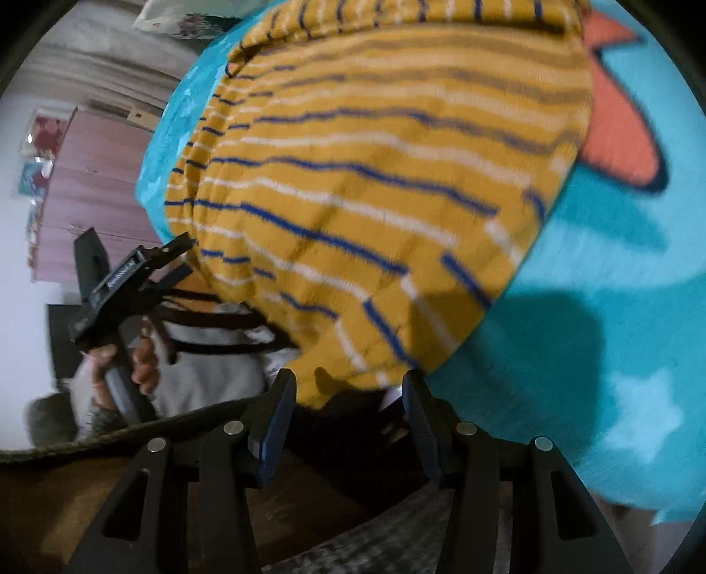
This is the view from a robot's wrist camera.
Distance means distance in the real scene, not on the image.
**What is the direct line distance between the point at <169, 489> and the point at <550, 241>?**
17.2 centimeters

**Which is nearest the camera out of the point at <119, 298> and the point at <550, 241>?**
The point at <550, 241>

**Does the point at <234, 487> appear deeper in the image than the point at <544, 331>? Reply YES or NO.**
NO

**Quick one: depth of the point at <433, 463>?**
7.0 centimeters

